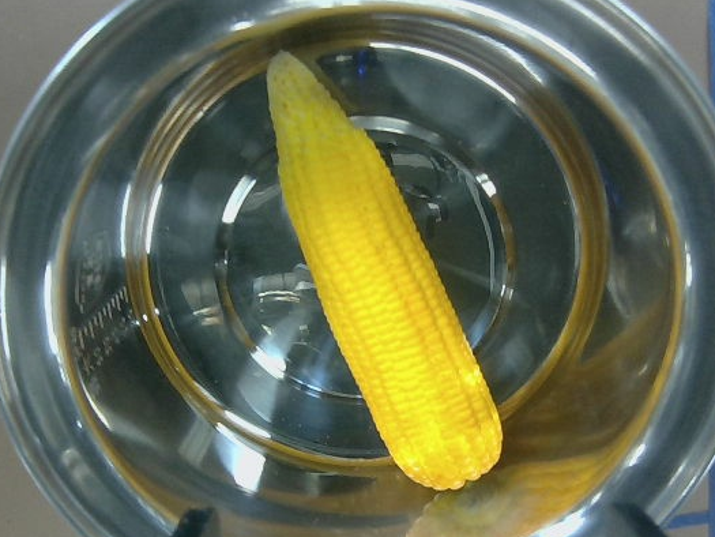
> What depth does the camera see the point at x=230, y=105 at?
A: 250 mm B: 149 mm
A
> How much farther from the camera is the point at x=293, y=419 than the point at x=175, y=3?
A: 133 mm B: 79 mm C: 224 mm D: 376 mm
A
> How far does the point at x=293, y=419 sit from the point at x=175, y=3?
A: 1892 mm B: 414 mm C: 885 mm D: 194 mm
D
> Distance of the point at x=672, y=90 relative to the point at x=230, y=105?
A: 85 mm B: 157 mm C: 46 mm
B
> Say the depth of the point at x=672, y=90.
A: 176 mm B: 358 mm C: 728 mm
A
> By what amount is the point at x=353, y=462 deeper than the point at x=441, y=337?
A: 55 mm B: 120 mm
A
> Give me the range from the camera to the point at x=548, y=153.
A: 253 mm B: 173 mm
A
